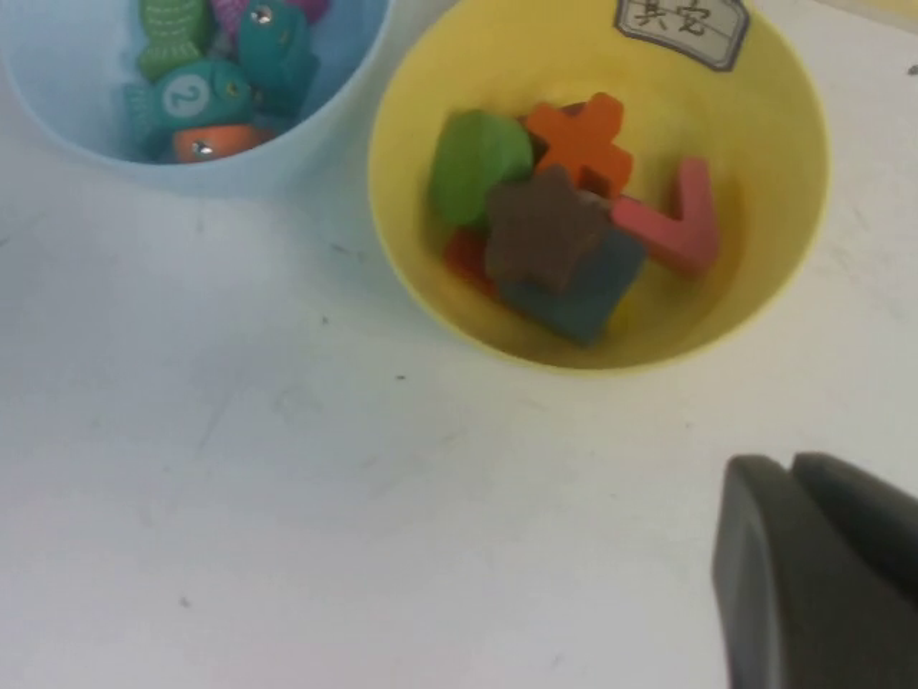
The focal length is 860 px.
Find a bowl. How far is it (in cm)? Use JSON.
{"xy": [502, 59], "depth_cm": 26.7}
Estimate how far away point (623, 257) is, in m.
0.239
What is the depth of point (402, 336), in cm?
27.0
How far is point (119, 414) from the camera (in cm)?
27.4
